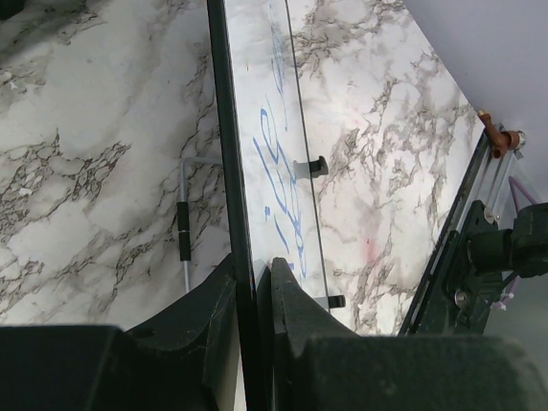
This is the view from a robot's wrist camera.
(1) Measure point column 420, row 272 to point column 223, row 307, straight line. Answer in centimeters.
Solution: 48.5 cm
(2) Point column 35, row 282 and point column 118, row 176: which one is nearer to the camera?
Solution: Point column 35, row 282
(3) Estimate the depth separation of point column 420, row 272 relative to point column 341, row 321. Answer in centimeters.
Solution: 9.8 cm
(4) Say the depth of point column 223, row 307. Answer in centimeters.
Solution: 9.4 cm
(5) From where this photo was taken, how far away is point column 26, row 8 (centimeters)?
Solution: 31.2 cm
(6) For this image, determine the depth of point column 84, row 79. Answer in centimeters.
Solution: 32.5 cm
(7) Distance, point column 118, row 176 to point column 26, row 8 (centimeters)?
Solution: 15.6 cm
